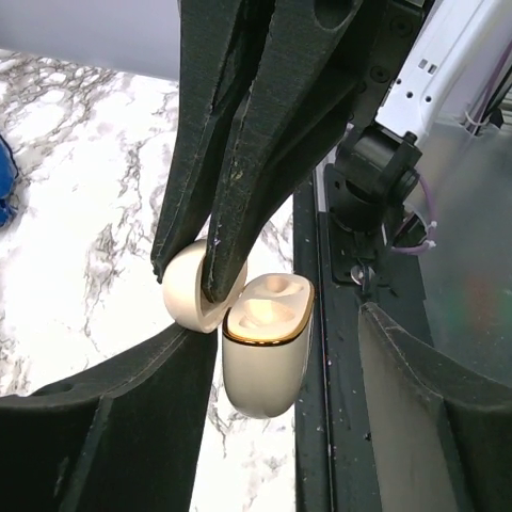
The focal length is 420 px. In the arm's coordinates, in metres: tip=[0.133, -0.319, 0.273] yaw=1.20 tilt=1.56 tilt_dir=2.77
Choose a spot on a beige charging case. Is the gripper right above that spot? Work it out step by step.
Beige charging case: pixel (266, 315)
Where the gripper would land: (287, 313)
Error right in the image ≈ -0.010 m
Error up in the image ≈ -0.018 m
Image right, in the arm's axes = (cos(yaw), sin(yaw)) = (cos(1.20), sin(1.20)) = (0.362, 0.932)
Image up, in the arm's axes = (-sin(yaw), cos(yaw)) = (-0.932, 0.362)
Move = error right × image right + error up × image up = -0.010 × (0.362, 0.932) + (-0.018) × (-0.932, 0.362) = (0.013, -0.016) m
Goal = tip + move = (0.133, -0.319) + (0.013, -0.016) = (0.146, -0.335) m
Length of the move = √(0.013² + (-0.016)²) = 0.021 m
Lined up (within 0.02 m)? 0.021 ≥ 0.02, so no
